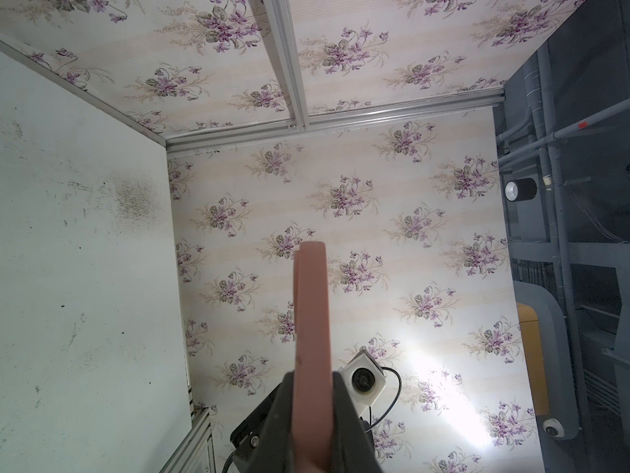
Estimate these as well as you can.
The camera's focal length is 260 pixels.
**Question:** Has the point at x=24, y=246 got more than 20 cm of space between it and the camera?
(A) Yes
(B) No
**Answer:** (A)

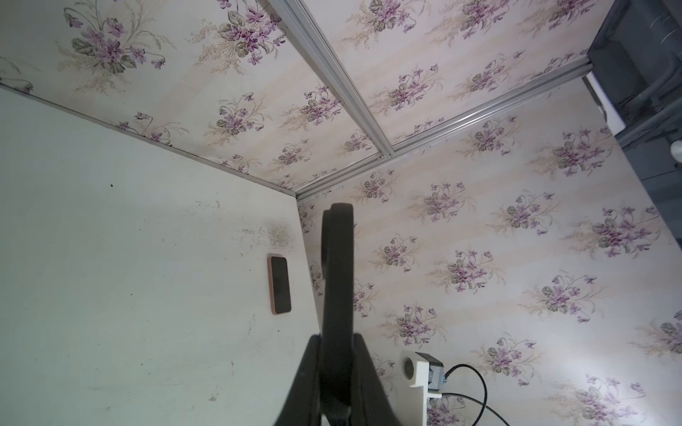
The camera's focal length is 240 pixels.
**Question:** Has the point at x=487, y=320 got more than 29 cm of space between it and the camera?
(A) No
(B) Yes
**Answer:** (B)

